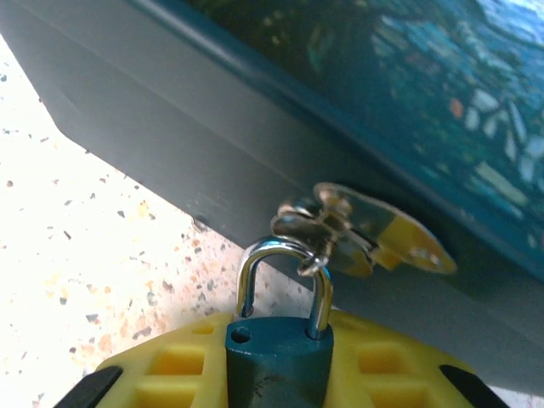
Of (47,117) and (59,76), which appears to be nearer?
(59,76)

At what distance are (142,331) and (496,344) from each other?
86 millimetres

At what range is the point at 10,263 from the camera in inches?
3.41

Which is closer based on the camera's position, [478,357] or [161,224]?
[478,357]

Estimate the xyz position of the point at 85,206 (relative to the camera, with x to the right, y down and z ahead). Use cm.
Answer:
(-5.5, 0.0, 9.6)

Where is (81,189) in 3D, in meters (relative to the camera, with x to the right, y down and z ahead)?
(-0.056, -0.005, 0.097)

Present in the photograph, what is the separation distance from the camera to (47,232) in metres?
0.09

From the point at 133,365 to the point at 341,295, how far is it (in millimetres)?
56

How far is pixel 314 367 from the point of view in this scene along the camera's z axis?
0.07 m

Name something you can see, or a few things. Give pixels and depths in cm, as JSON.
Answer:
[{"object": "padlock", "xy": [279, 361], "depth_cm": 6.9}, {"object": "starry-night tin box", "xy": [212, 145], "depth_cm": 5.8}, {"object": "hasp", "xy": [382, 234], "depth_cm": 5.0}]

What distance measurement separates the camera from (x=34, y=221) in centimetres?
9.1

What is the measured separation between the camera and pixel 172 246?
3.95 inches

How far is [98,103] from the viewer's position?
67 millimetres

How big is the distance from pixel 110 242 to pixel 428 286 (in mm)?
83

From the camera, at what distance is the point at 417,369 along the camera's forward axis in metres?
0.06

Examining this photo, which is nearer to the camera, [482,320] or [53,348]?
[482,320]

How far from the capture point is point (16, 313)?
0.276 feet

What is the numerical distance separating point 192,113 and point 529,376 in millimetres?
91
